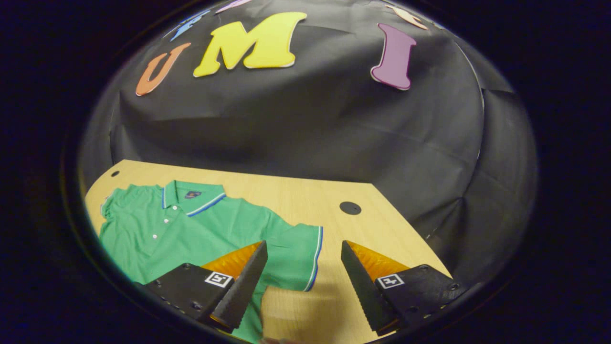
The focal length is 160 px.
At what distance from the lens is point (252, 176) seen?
442 mm

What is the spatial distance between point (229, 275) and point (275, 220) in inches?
7.95

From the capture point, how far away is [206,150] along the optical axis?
415 millimetres

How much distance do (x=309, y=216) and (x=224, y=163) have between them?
342 mm

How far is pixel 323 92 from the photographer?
0.352 metres

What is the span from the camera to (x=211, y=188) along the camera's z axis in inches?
12.60

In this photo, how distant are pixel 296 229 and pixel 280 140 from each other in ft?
0.946

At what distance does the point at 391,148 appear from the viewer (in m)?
0.431

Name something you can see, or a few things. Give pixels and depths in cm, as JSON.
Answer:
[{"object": "green shirt", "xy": [191, 230], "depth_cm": 19.3}]

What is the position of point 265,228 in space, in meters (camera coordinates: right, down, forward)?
(-0.072, 0.104, 0.246)

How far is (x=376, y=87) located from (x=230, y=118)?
0.434m

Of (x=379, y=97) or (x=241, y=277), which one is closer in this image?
(x=241, y=277)

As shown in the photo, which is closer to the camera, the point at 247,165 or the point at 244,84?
the point at 244,84

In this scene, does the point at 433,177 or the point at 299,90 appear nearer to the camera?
the point at 299,90

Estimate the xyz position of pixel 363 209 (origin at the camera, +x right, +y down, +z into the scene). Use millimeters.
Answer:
(141, 92, 352)

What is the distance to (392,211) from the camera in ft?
1.134

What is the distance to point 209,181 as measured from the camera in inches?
14.46

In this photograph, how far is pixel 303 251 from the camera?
210 millimetres
